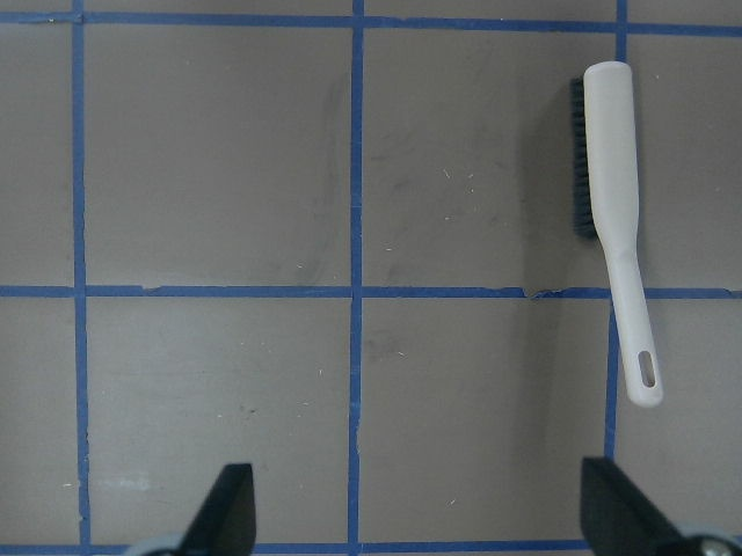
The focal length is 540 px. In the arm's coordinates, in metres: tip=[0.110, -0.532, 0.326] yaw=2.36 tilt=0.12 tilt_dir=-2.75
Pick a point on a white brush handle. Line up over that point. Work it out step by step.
White brush handle: at (609, 89)
Spot straight below the gripper: (373, 346)
Offset right in the picture ≈ 0.190 m
Offset up in the picture ≈ 0.209 m
Picture right, in the arm's axes = (cos(yaw), sin(yaw)) = (cos(2.36), sin(2.36)) = (-0.710, 0.704)
Picture up, in the arm's axes = (-sin(yaw), cos(yaw)) = (-0.704, -0.710)
Move = offset right × picture right + offset up × picture up = 0.190 × (-0.710, 0.704) + 0.209 × (-0.704, -0.710) = (-0.282, -0.015) m
Goal = tip + move = (0.110, -0.532) + (-0.282, -0.015) = (-0.172, -0.547) m
Length of the move = √((-0.282)² + (-0.015)²) = 0.282 m
Lined up to begin with (within 0.02 m)? 0.282 ≥ 0.02, so no
